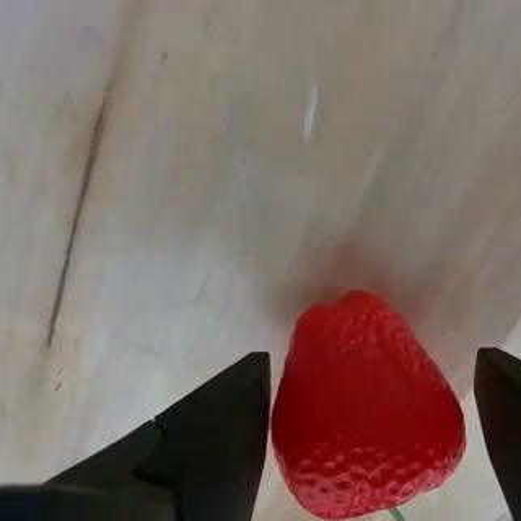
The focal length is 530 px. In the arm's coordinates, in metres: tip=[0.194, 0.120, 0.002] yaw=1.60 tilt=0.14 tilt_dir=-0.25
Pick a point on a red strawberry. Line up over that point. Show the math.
Red strawberry: pixel (367, 427)
Where the gripper would land: (386, 378)
Error right in the image ≈ -0.004 m
Error up in the image ≈ 0.004 m
Image right, in the arm's axes = (cos(yaw), sin(yaw)) = (cos(1.60), sin(1.60)) = (-0.029, 1.000)
Image up, in the arm's axes = (-sin(yaw), cos(yaw)) = (-1.000, -0.029)
Move = error right · image right + error up · image up = -0.004 · (-0.029, 1.000) + 0.004 · (-1.000, -0.029) = (-0.004, -0.004) m
Target = tip + move = (0.194, 0.120) + (-0.004, -0.004) = (0.190, 0.116) m
Length of the move = √((-0.004)² + (-0.004)²) = 0.006 m
Already lined up (within 0.02 m)? 0.006 < 0.02, so yes
